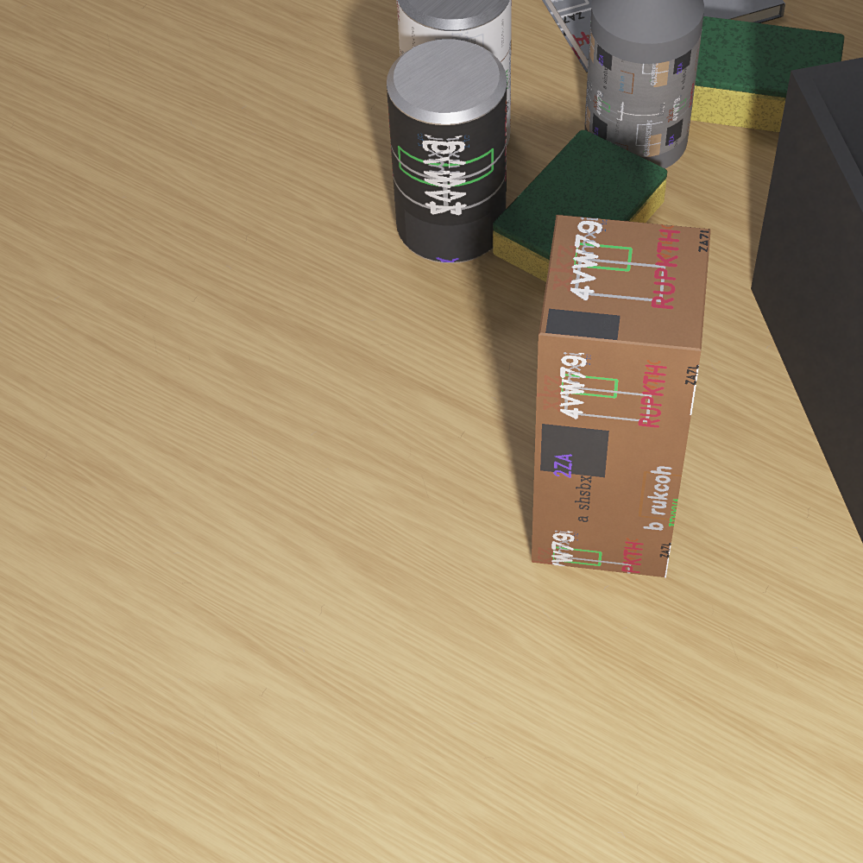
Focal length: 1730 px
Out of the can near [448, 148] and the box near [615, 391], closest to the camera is the box.
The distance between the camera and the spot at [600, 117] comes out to 1.043 m.
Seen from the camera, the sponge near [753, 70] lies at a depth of 1.064 m.
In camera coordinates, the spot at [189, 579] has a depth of 0.908 m.
